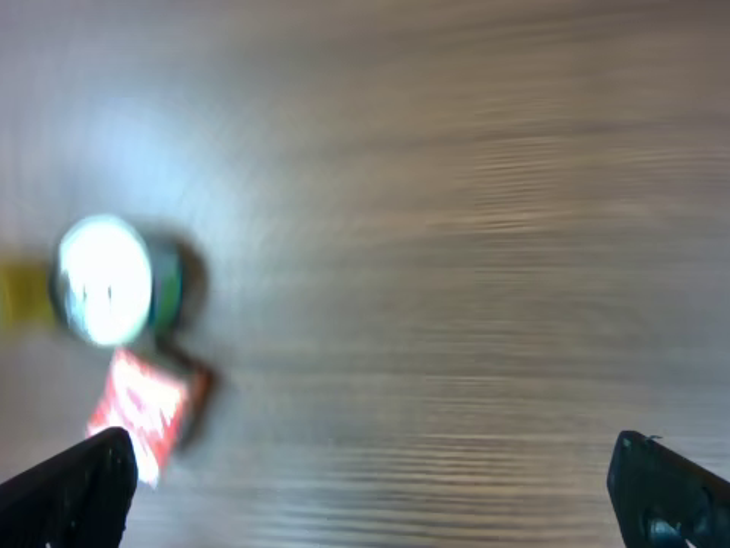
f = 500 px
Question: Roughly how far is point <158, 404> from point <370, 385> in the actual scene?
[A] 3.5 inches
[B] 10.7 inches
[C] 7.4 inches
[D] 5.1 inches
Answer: [D] 5.1 inches

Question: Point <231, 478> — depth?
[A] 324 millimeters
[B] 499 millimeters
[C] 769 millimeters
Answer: [A] 324 millimeters

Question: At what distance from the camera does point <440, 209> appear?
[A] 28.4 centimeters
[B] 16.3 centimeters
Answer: [A] 28.4 centimeters

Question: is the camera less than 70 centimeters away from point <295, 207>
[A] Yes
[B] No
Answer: [A] Yes

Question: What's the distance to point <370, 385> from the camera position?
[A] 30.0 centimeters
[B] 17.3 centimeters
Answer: [A] 30.0 centimeters

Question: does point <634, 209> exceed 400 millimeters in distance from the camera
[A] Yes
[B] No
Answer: [B] No

